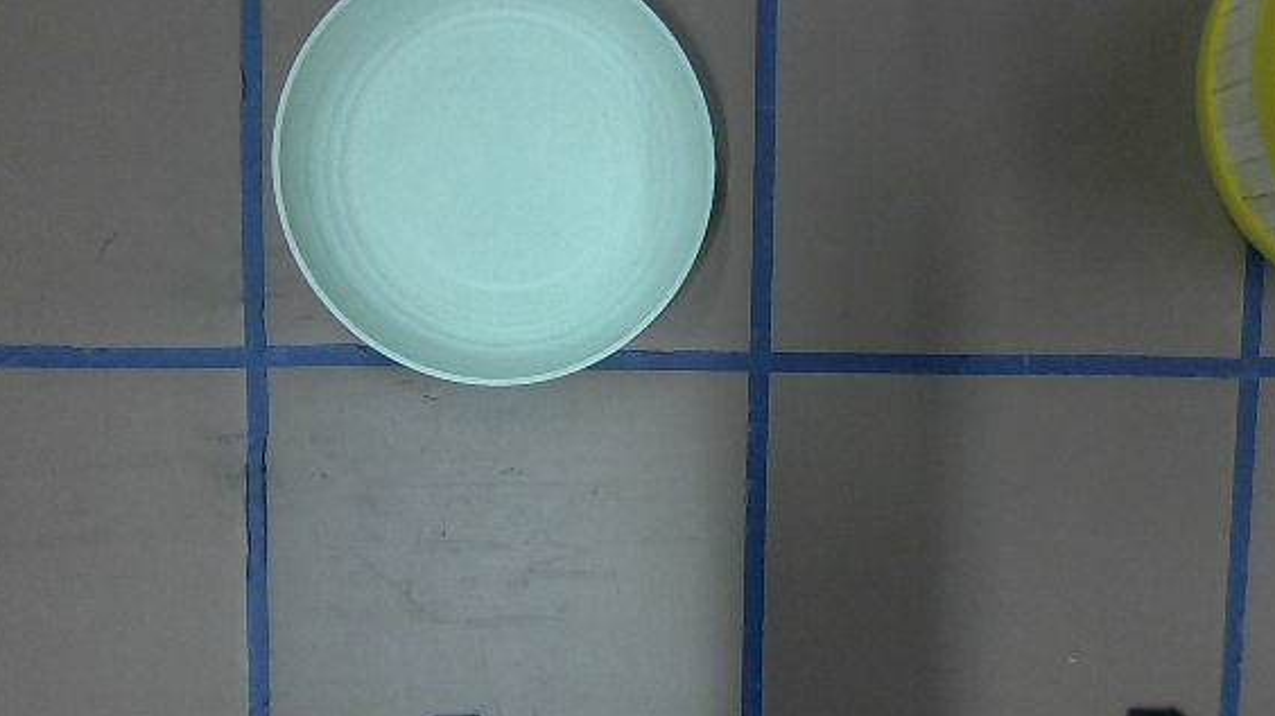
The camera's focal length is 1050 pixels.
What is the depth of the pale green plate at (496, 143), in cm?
47.4
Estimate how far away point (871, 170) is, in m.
0.504
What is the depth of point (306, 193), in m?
0.481
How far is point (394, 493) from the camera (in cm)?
51.0
